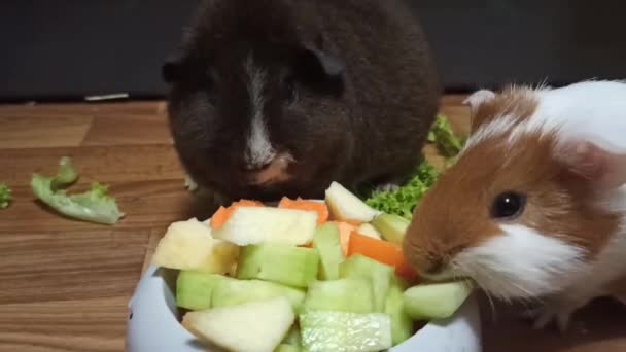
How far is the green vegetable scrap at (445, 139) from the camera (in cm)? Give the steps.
Edges: (433, 122), (460, 151)
Real size ≈ 2.5 cm
Size in pixels = √((460 − 433)² + (151 − 122)²) = 40 px
Focal length ≈ 530 px
Depth = focal length × real size / size in pixels = 530 × 2.5 / 40 = 33.1 cm
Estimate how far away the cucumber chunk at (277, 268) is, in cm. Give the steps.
Edges: (238, 259), (319, 269)
Real size ≈ 2.7 cm
Size in pixels = √((319 − 238)² + (269 − 259)²) = 82 px
Depth = focal length × real size / size in pixels = 530 × 2.7 / 82 = 17.5 cm
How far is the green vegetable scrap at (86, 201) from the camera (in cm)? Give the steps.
Edges: (32, 175), (124, 215)
Real size ≈ 5.6 cm
Size in pixels = √((124 − 32)² + (215 − 175)²) = 100 px
Depth = focal length × real size / size in pixels = 530 × 5.6 / 100 = 29.7 cm
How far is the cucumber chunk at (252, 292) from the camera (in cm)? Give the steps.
Edges: (212, 292), (304, 296)
Real size ≈ 2.9 cm
Size in pixels = √((304 − 212)² + (296 − 292)²) = 92 px
Depth = focal length × real size / size in pixels = 530 × 2.9 / 92 = 16.7 cm
